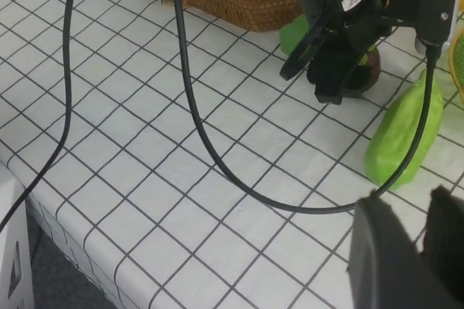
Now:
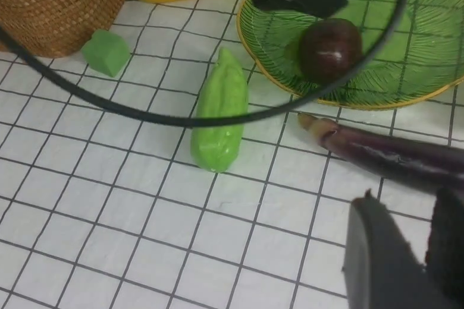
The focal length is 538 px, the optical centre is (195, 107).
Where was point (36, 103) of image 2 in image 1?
[221, 66]
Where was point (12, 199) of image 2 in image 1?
[178, 144]
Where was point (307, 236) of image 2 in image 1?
hidden
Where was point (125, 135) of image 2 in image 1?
[298, 122]
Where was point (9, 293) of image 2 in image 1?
[155, 225]
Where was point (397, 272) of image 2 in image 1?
on the gripper
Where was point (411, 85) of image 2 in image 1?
out of view
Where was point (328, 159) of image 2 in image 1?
out of view
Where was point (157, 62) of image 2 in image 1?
hidden
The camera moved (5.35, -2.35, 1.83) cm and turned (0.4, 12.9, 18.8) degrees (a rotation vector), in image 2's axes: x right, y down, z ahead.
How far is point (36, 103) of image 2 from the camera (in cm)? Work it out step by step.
In image 1: (221, 66)
Lens distortion: small
Corrected for the turn = (221, 66) rotated by (-0.4, -12.9, -18.8) degrees = (87, 83)
Parallax in x = 87 − 36 = 51 px
Pixels from centre = 87 − 195 = -108 px
Depth = (focal length × move right − pixels from centre × move ahead) / parallax = (538 × 5.35 − (-108) × 1.83) / 51 = (2878.3 − (-197.64)) / 51 = 3075.94 / 51 = 60.3 cm
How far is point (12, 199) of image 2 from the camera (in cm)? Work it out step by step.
In image 1: (178, 144)
Lens distortion: small
Corrected for the turn = (178, 144) rotated by (-0.4, -12.9, -18.8) degrees = (70, 173)
Parallax in x = 70 − 12 = 58 px
Pixels from centre = 70 − 195 = -125 px
Depth = (focal length × move right − pixels from centre × move ahead) / parallax = (538 × 5.35 − (-125) × 1.83) / 58 = (2878.3 − (-228.75)) / 58 = 3107.05 / 58 = 53.6 cm
